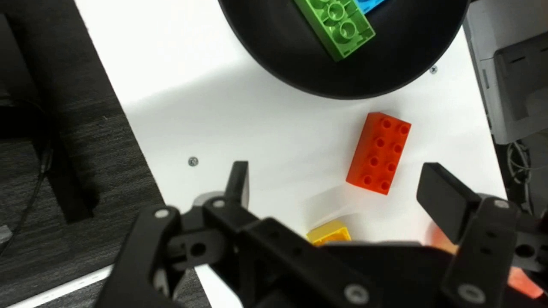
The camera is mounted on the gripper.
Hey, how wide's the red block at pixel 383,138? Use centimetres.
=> 3.6
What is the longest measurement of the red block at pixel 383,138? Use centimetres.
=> 6.1
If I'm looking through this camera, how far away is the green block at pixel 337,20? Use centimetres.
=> 23.7
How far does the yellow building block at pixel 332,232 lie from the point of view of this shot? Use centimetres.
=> 25.6
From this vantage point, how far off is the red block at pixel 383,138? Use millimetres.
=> 252
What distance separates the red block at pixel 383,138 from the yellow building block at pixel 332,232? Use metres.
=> 0.087
